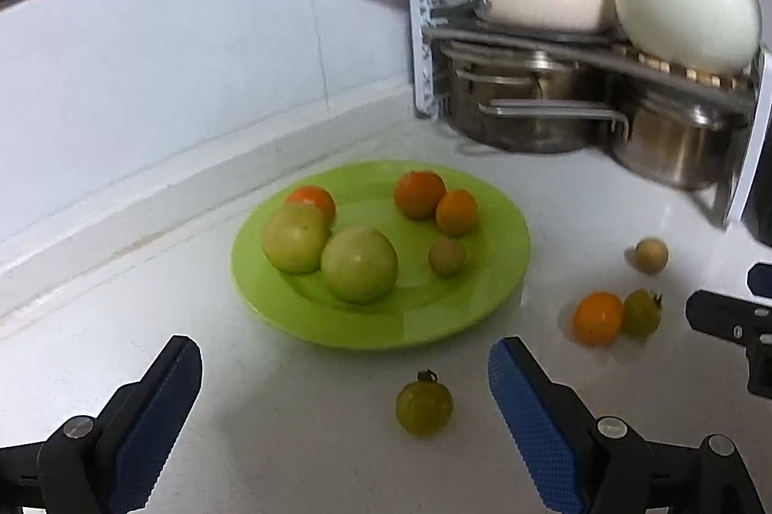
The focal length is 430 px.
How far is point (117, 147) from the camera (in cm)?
34.1
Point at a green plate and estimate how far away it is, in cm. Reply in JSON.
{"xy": [428, 308], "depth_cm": 25.8}
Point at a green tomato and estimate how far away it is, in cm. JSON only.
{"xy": [424, 402], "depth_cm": 19.1}
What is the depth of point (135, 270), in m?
0.344
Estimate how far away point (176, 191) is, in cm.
38.2
